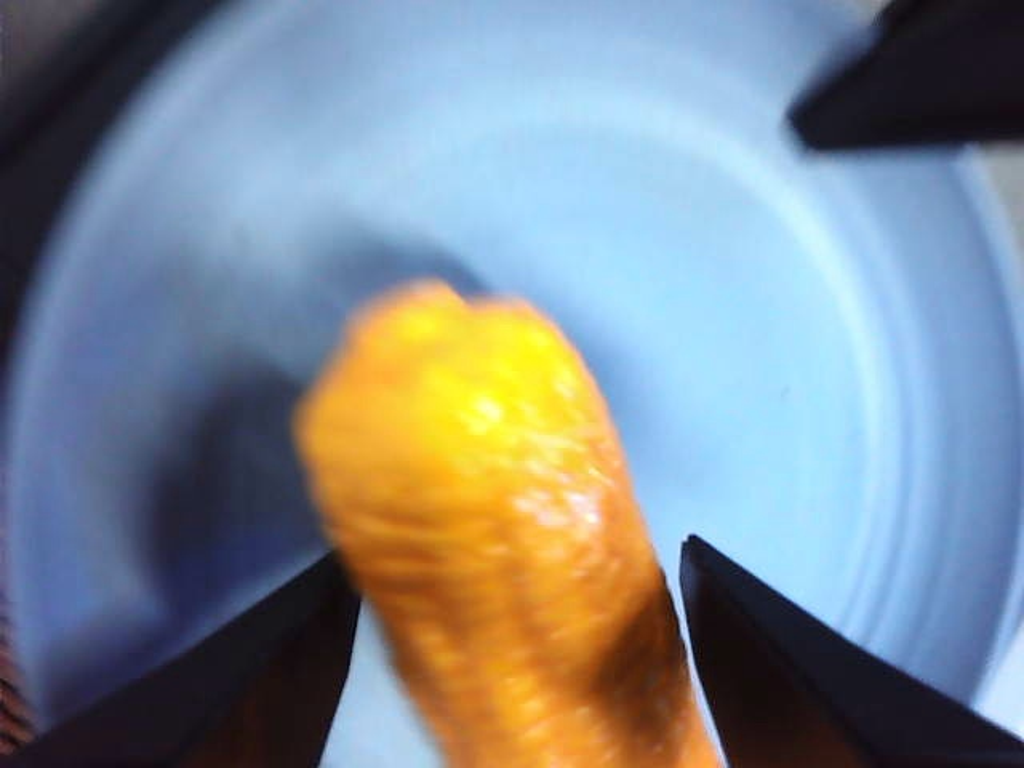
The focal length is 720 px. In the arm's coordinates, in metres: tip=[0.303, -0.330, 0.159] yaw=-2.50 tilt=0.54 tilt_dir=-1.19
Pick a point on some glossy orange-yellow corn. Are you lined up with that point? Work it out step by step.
Glossy orange-yellow corn: pixel (479, 512)
Spot straight below the gripper: (529, 559)
Offset right in the picture ≈ -0.011 m
Offset up in the picture ≈ 0.008 m
Picture right, in the arm's axes = (cos(yaw), sin(yaw)) = (cos(-2.50), sin(-2.50)) = (-0.801, -0.598)
Picture up, in the arm's axes = (-sin(yaw), cos(yaw)) = (0.598, -0.801)
Move = offset right · picture right + offset up · picture up = -0.011 · (-0.801, -0.598) + 0.008 · (0.598, -0.801) = (0.014, 0.000) m
Target = tip + move = (0.303, -0.330) + (0.014, 0.000) = (0.317, -0.330) m
Distance to move = √(0.014² + 0.000²) = 0.014 m
Lined up (within 0.02 m)? 0.014 < 0.02, so yes
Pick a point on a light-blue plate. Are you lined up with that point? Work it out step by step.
Light-blue plate: pixel (800, 352)
Spot straight below the gripper: (529, 559)
Offset right in the picture ≈ 0.084 m
Offset up in the picture ≈ 0.050 m
Picture right, in the arm's axes = (cos(yaw), sin(yaw)) = (cos(-2.50), sin(-2.50)) = (-0.801, -0.598)
Picture up, in the arm's axes = (-sin(yaw), cos(yaw)) = (0.598, -0.801)
Move = offset right · picture right + offset up · picture up = 0.084 · (-0.801, -0.598) + 0.050 · (0.598, -0.801) = (-0.037, -0.090) m
Target = tip + move = (0.303, -0.330) + (-0.037, -0.090) = (0.266, -0.420) m
Distance to move = √((-0.037)² + (-0.090)²) = 0.097 m
Lined up (within 0.02 m)? 0.097 ≥ 0.02, so no
